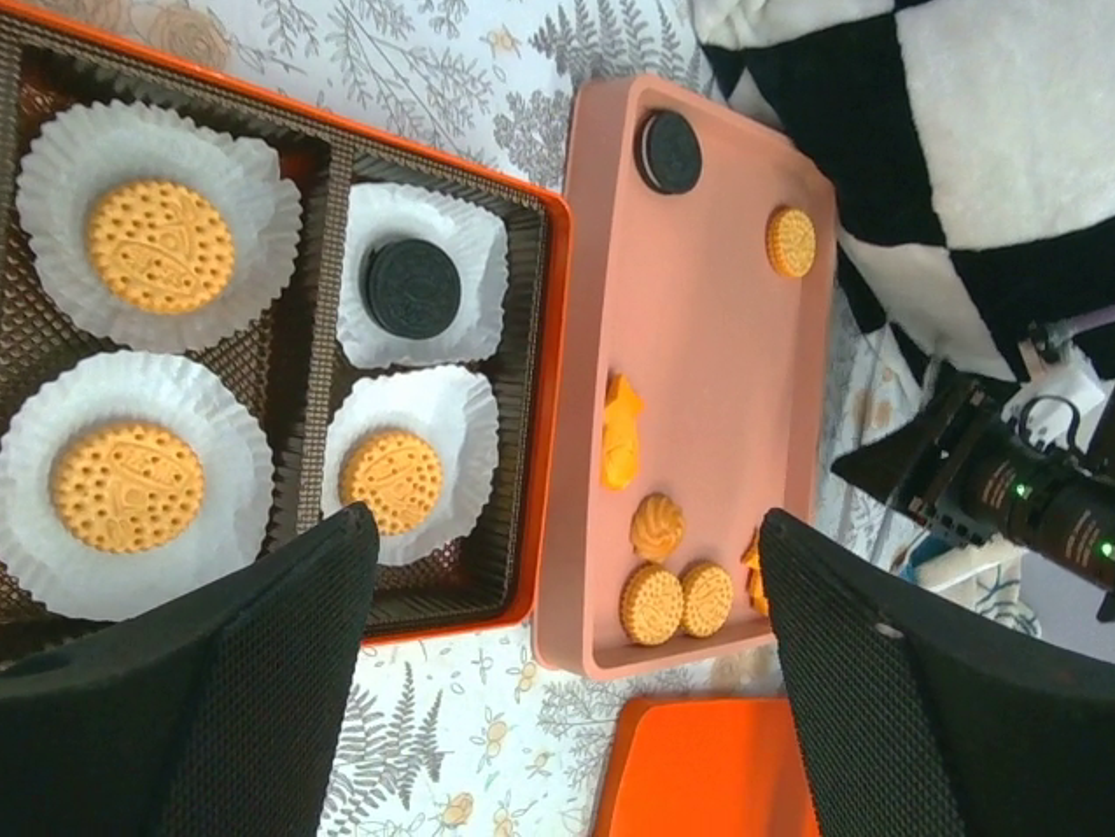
In the depth comparison of the black cookie @ (x=410, y=284) and the white paper liner @ (x=90, y=583), the closer one is the white paper liner.
The pink tray lies at roughly 0.471 metres from the camera.
In reality, the black cookie @ (x=410, y=284) is 0.046 metres wide.
